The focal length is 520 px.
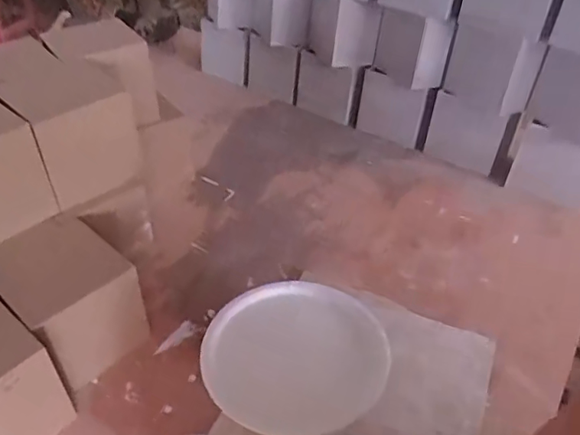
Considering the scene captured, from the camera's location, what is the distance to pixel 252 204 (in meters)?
0.732

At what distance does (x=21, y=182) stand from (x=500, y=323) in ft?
1.758

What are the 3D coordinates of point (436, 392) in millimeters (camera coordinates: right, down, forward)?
(152, 182, 545)

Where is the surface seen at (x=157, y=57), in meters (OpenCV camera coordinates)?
(-0.271, -0.326, 1.053)

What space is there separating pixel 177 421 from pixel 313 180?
41.1cm

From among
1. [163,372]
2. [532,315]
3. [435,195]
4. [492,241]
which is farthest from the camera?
[435,195]

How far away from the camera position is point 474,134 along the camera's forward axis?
0.861 metres

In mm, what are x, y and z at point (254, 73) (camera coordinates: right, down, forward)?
(-72, -291, 1051)

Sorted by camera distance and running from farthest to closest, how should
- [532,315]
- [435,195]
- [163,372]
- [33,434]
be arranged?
[435,195], [532,315], [163,372], [33,434]

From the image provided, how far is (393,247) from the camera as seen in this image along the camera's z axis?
0.679 metres

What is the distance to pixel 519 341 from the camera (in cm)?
57.2

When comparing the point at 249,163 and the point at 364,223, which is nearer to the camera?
the point at 364,223

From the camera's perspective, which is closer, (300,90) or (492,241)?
(492,241)

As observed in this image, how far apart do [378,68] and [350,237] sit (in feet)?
1.102

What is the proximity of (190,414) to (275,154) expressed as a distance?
468 millimetres

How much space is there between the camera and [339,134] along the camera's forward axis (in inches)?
36.74

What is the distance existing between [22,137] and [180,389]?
297 millimetres

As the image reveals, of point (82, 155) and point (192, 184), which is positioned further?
point (192, 184)

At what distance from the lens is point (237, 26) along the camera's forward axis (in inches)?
40.44

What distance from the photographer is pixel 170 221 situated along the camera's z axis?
2.564 feet

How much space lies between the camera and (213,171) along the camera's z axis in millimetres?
811

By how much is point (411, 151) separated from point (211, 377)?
54.8 centimetres

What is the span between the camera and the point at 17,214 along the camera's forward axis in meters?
0.528
